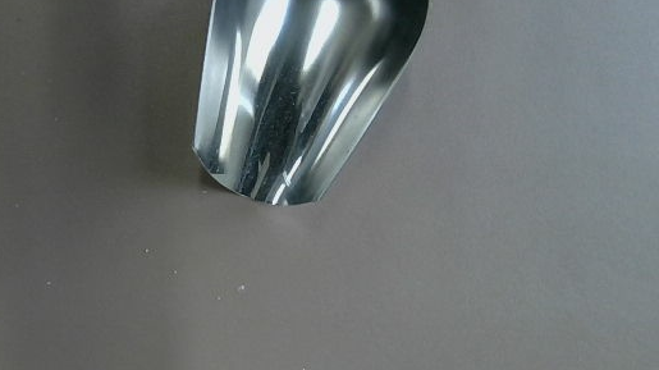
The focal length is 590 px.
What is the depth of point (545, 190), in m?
0.311
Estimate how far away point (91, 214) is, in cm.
31.2
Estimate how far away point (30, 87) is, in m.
0.311
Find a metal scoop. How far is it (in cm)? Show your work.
Location: (321, 3)
Endpoints: (207, 38), (402, 67)
Size in the image = sqrt((402 - 207)^2 + (67 - 38)^2) = 197 px
Real size ≈ 9.4 cm
Distance = focal length * real size / size in the image = 590 * 9.4 / 197 = 28.2 cm
